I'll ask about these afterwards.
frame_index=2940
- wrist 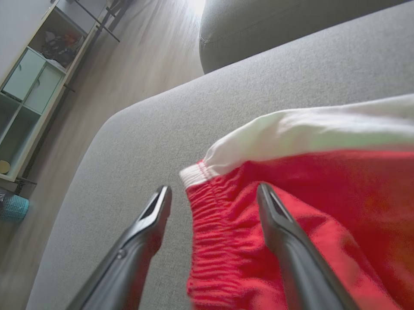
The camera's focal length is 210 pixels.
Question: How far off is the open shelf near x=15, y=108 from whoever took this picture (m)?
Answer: 1.58

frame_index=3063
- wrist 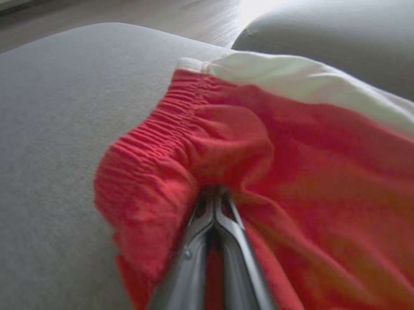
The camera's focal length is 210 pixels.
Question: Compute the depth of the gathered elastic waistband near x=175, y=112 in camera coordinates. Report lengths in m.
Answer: 0.14

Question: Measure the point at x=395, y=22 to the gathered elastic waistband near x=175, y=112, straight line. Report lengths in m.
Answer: 0.60

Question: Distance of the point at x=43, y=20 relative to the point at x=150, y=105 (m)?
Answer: 1.87

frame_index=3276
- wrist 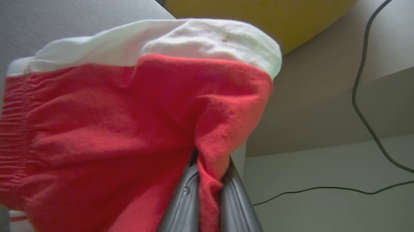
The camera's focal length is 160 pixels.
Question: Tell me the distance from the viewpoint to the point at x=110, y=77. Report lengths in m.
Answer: 0.14

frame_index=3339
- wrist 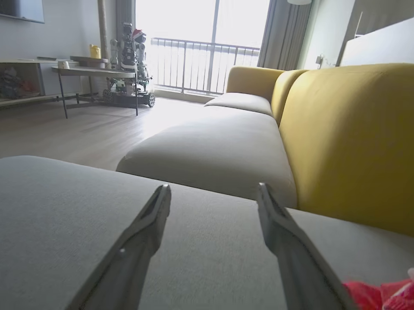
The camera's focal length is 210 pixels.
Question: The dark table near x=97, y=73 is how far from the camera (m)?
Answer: 1.98

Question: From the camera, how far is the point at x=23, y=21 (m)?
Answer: 1.95

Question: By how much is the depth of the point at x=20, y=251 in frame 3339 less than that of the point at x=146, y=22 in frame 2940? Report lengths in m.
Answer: 1.36

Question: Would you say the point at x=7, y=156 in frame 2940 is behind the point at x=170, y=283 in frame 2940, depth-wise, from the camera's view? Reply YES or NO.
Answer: YES.

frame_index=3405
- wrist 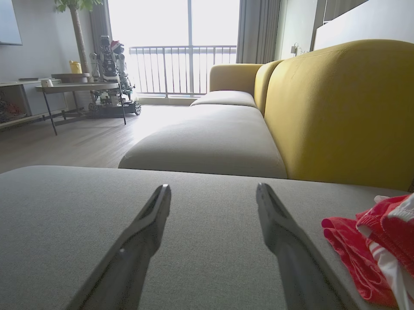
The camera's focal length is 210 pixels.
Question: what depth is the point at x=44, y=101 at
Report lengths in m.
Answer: 2.13

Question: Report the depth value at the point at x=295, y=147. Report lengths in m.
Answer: 0.60

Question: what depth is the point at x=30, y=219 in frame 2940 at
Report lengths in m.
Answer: 1.40

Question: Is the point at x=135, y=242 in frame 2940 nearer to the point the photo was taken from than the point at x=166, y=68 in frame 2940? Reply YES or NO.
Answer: YES.

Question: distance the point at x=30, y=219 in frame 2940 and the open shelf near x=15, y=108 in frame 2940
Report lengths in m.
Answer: 0.85

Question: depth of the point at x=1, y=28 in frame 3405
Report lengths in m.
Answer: 1.91

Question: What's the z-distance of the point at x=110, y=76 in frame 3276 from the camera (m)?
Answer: 0.14

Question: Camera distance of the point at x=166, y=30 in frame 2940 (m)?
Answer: 1.34

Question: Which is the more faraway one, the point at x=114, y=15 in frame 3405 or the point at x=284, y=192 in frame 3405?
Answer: point at x=114, y=15 in frame 3405

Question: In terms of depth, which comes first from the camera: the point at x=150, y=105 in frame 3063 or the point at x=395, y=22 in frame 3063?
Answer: point at x=150, y=105 in frame 3063

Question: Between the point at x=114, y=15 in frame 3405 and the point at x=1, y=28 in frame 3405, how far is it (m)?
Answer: 1.65

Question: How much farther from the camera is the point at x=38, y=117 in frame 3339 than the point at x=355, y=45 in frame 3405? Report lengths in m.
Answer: 1.47

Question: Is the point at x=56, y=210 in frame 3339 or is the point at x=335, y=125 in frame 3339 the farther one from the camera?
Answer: point at x=335, y=125 in frame 3339

